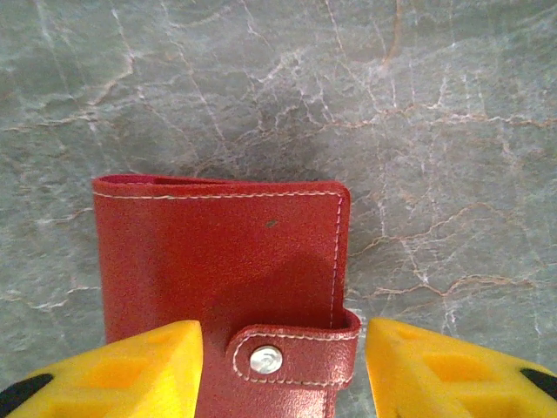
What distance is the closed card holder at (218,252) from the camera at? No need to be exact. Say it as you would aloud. Ninety-two millimetres.
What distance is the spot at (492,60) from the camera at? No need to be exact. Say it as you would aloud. One hundred two millimetres.
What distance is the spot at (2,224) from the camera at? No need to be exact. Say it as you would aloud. One hundred fourteen millimetres.
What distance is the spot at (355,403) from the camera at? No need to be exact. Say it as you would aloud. One hundred thirty millimetres.
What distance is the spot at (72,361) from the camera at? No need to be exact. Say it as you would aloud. Seventy millimetres.
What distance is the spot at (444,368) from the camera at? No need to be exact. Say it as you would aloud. Seventy-two millimetres.
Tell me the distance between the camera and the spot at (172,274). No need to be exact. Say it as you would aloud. Ninety-three millimetres.
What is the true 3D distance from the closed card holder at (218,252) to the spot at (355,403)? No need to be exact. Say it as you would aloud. Eighty-seven millimetres.
